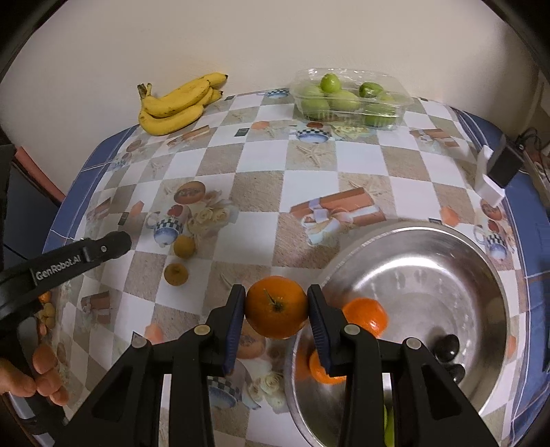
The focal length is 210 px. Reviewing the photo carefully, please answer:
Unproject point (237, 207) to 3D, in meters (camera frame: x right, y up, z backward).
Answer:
(-0.044, 0.034, -0.247)

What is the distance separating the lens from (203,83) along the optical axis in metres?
0.326

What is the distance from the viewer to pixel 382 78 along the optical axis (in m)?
0.271

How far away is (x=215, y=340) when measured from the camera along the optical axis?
2.96 inches

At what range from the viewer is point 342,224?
0.697 feet

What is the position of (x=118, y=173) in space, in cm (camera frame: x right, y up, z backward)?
(-34.4, 14.0, -35.8)

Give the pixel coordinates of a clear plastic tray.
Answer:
(351, 98)

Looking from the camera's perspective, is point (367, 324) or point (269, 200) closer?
point (367, 324)

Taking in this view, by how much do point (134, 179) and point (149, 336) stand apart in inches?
11.27

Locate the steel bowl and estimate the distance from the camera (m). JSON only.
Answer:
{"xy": [430, 248], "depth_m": 0.166}

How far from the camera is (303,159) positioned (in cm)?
26.0

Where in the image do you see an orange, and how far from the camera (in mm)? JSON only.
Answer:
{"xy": [276, 307], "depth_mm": 110}

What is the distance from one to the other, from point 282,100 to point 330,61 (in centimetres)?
13.5

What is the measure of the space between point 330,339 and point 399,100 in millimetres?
334

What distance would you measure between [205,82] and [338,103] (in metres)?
0.272

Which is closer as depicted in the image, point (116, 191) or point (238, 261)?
point (238, 261)

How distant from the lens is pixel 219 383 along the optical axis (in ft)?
0.530

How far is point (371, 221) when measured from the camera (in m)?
0.207

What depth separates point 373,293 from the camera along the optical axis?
17.5 cm

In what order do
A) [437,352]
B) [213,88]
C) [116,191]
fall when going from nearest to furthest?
[437,352] → [116,191] → [213,88]

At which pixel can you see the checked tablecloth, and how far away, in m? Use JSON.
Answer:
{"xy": [261, 227], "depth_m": 0.229}
